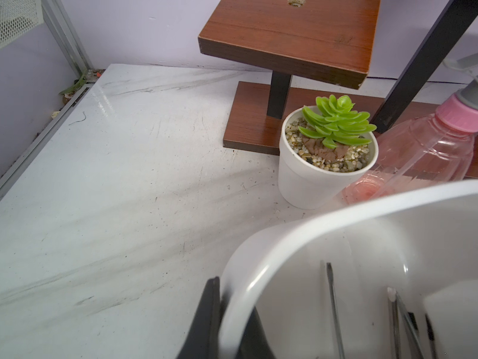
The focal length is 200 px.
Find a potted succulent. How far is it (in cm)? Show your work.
Location: (328, 144)
Edge pixels: (294, 111), (348, 184)
Apparent size = √((348 − 294)² + (184 − 111)²) = 91 px
Real size ≈ 9.1 cm
Depth = focal length × real size / apparent size = 200 × 9.1 / 91 = 20.0 cm
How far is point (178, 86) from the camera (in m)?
0.407
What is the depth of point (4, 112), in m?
0.332
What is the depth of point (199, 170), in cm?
29.2
